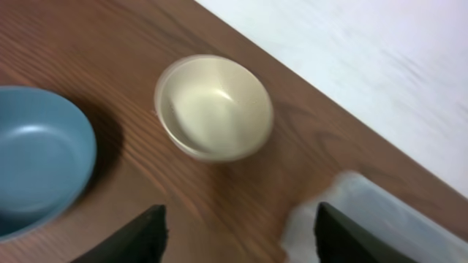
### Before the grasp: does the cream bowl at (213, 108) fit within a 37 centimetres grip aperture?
Yes.

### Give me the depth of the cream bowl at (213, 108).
41.5 centimetres.

